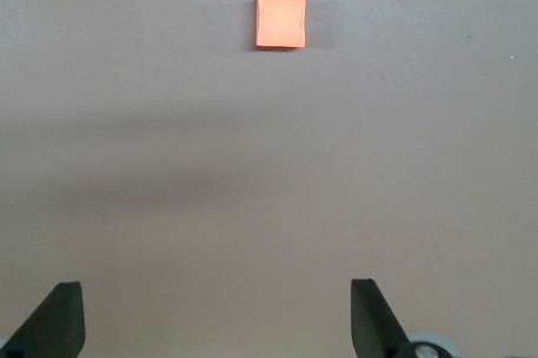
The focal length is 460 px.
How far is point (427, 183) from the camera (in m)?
0.639
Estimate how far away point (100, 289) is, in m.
0.679
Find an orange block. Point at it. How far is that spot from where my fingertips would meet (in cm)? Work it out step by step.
Where the fingertips would meet: at (217, 286), depth ≈ 16.4 cm
Orange block: at (280, 15), depth ≈ 56.3 cm
Ahead = object depth - fingertip depth = 56.3 - 16.4 = 39.9 cm
Right of the fingertips ≈ 5.1 cm
Down from the fingertips ≈ -18.9 cm
Total distance = √(ahead² + right² + down²) = √(39.9² + 5.1² + (-18.9)²) = 44.4 cm
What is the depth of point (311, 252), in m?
0.661
